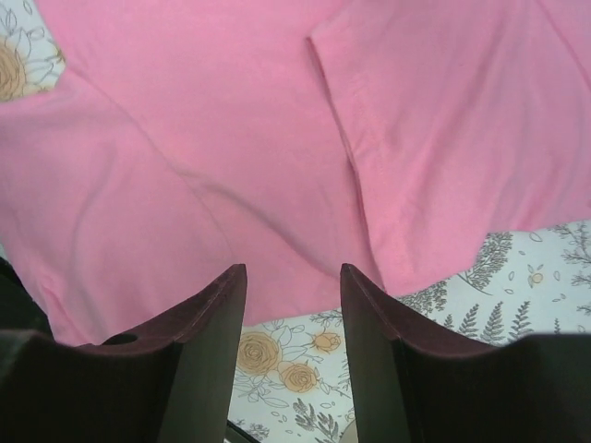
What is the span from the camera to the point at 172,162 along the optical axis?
0.24 m

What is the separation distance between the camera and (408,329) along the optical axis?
8.2cm

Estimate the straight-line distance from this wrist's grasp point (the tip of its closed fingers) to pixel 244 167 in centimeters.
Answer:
11.4

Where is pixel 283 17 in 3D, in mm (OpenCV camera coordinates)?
(-8, -125, 217)

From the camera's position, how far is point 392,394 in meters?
0.07

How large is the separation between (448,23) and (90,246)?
0.918ft

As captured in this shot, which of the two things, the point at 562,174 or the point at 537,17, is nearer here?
the point at 537,17

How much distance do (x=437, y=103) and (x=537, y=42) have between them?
0.07 metres

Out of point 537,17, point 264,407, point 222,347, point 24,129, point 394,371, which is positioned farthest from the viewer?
point 264,407

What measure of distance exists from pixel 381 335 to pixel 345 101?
0.18 metres

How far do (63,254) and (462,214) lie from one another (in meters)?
0.28

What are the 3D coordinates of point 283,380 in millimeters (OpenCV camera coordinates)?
(-9, 124, 288)

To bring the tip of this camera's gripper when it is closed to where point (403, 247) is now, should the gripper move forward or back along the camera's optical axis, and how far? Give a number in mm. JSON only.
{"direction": "forward", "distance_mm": 79}

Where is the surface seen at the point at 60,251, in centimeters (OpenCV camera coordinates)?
(-17.0, 1.9, 26.0)

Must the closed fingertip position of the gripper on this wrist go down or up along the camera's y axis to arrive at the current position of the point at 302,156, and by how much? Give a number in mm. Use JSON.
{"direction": "up", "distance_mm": 65}

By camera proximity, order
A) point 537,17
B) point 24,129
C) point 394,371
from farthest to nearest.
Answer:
point 24,129
point 537,17
point 394,371

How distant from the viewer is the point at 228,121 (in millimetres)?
233

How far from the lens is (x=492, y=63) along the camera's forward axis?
8.77 inches

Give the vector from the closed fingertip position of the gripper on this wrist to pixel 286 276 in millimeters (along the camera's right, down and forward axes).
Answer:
(-5, 18, 114)

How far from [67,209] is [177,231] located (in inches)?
3.07

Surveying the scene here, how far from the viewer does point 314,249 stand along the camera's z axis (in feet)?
0.80

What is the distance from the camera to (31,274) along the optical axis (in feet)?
0.87

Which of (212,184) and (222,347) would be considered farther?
(212,184)

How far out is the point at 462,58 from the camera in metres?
0.22

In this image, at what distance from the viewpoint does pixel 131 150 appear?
0.786 ft

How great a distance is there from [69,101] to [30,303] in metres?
0.16
